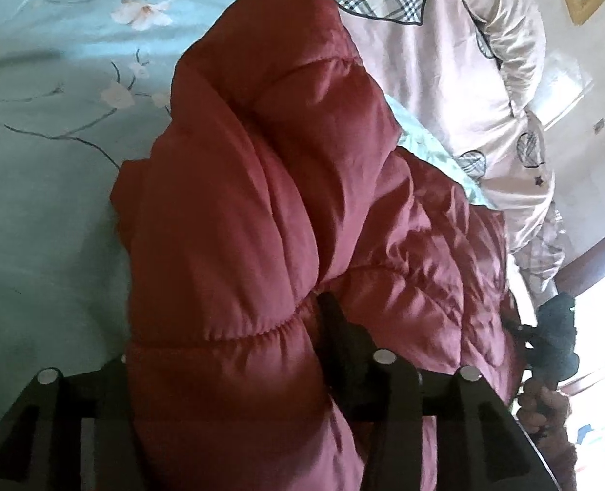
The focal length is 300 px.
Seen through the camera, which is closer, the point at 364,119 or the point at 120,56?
the point at 364,119

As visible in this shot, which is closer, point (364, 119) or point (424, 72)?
point (364, 119)

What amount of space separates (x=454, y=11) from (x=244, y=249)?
23.24 inches

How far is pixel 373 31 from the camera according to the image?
39.9cm

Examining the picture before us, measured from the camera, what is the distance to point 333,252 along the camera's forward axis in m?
0.113

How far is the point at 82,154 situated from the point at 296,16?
150 millimetres

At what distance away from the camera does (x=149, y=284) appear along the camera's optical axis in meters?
0.077

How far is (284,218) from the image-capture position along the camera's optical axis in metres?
0.096

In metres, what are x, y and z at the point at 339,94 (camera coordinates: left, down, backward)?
(-0.017, -0.060, -0.110)

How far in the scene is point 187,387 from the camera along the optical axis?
6.8 centimetres

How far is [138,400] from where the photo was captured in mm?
64

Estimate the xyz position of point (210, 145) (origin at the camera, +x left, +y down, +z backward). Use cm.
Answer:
(3.0, -3.3, -9.2)

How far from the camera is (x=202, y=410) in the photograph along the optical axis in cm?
6.7

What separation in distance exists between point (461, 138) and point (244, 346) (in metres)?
0.769

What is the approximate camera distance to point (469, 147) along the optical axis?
688mm

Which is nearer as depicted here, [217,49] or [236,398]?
[236,398]

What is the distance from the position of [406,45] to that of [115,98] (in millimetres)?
475
